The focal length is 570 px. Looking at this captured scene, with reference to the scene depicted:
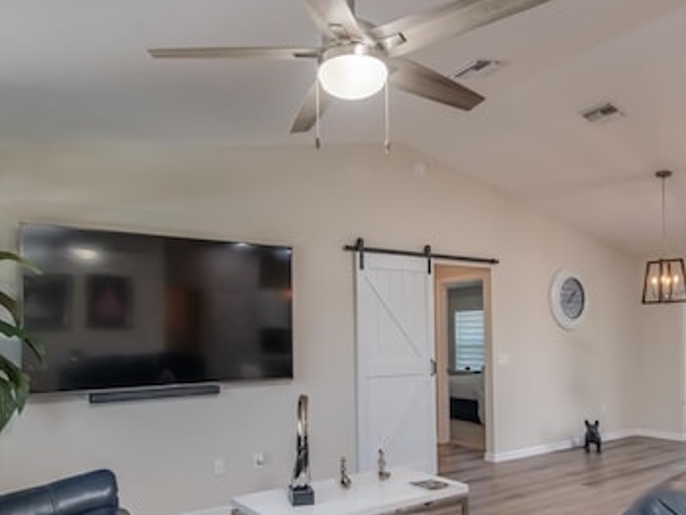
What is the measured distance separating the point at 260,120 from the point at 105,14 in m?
1.61

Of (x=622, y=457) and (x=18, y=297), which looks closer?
(x=18, y=297)

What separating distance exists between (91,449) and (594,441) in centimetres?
536

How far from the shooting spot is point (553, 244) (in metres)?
6.70

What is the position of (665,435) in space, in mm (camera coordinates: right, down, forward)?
(4098, 2275, 6994)

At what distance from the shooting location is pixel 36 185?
3.75 metres

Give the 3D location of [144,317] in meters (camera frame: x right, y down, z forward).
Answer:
(-1.35, 0.42, 3.87)

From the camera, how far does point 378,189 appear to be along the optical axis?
5318 millimetres

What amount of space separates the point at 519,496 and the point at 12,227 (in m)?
4.26

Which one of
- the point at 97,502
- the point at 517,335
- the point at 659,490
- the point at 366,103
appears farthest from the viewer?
the point at 517,335

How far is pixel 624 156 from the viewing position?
515cm

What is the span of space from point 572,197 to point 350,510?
456cm

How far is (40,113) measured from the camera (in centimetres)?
323

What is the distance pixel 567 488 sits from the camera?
477 cm

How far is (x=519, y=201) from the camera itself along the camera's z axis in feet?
21.1

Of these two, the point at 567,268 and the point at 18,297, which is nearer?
the point at 18,297

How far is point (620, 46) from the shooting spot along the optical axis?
3677 mm

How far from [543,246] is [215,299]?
4068 millimetres

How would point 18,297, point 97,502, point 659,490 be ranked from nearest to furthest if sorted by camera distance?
point 659,490 → point 97,502 → point 18,297

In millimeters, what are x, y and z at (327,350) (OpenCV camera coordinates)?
(-132, 818, 4829)

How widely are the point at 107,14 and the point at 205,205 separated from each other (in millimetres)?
2045

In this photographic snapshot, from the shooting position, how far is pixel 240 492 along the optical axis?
4.22 metres
